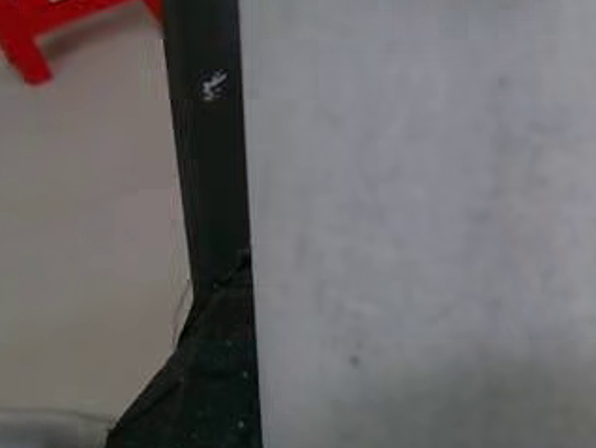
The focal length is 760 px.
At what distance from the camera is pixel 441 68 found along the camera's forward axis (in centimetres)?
4.9

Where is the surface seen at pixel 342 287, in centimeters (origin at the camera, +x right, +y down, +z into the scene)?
(0.3, 0.4, 5.5)

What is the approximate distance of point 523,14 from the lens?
0.048 metres

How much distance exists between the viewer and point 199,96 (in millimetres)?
282

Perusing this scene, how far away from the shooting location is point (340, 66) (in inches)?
2.06

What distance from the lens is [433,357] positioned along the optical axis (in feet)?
0.173

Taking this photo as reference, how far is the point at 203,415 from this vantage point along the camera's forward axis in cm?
6.9

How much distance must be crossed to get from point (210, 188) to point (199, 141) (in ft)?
0.071

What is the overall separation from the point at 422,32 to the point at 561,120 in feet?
0.036

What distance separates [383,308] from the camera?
53 mm

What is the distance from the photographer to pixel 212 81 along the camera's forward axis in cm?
28.4

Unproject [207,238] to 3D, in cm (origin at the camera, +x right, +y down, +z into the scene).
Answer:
(-2.8, 0.4, 24.8)

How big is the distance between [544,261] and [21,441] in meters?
0.331

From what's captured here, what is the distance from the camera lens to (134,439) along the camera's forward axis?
7.0 centimetres

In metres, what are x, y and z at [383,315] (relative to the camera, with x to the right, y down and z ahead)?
(0.006, 0.006, 0.054)
